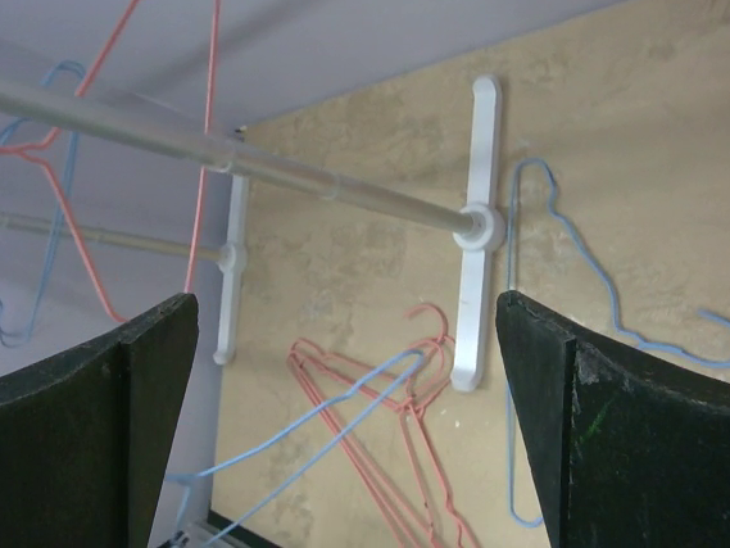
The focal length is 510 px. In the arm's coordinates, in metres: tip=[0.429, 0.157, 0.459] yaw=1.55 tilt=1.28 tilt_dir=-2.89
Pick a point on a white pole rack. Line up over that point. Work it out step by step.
White pole rack: pixel (252, 170)
Spot straight below the gripper: (668, 360)
Gap right in the picture ~ -0.174 m
Gap up in the picture ~ 0.127 m
Picture right, in the arm's axes = (cos(yaw), sin(yaw)) = (cos(1.55), sin(1.55)) = (0.021, 1.000)
Picture up, in the arm's axes = (-sin(yaw), cos(yaw)) = (-1.000, 0.021)
Move = gap right * picture right + gap up * picture up = -0.174 * (0.021, 1.000) + 0.127 * (-1.000, 0.021) = (-0.131, -0.171) m
New position = tip + move = (0.429, 0.157) + (-0.131, -0.171) = (0.298, -0.014) m
Distance to move = sqrt((-0.131)**2 + (-0.171)**2) = 0.215 m
Lined up already (within 0.02 m)? 0.215 >= 0.02, so no
